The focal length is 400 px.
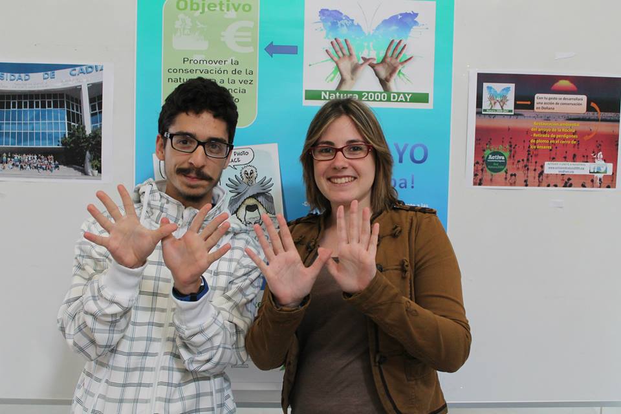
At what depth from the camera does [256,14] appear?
1.40 metres

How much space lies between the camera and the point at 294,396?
3.61 feet

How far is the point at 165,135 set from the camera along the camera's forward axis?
3.90ft

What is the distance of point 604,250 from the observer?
58.0 inches

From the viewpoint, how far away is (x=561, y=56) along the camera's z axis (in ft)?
4.79

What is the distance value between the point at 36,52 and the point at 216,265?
3.40 feet

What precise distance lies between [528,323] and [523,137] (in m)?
0.69

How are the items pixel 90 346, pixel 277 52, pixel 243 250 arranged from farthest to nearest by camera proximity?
pixel 277 52 > pixel 243 250 > pixel 90 346

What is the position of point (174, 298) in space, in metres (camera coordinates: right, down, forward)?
(-0.33, 0.23, 0.98)

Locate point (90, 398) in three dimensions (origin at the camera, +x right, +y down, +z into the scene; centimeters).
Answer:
(-58, 50, 104)

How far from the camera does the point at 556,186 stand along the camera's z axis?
147cm

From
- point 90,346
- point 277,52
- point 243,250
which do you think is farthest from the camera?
point 277,52

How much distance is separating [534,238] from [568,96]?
0.54 meters

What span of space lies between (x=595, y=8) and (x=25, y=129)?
2.12 meters

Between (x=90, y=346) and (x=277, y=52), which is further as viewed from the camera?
(x=277, y=52)

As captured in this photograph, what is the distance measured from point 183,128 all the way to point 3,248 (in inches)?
34.0

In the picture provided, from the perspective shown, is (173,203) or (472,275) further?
(472,275)

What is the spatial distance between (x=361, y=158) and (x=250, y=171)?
1.60 ft

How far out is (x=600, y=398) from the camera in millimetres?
1489

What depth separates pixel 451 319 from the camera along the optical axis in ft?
3.22

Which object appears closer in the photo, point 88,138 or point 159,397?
point 159,397

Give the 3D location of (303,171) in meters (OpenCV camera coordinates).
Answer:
(-0.02, -0.12, 1.27)

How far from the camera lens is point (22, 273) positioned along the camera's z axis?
4.67 ft
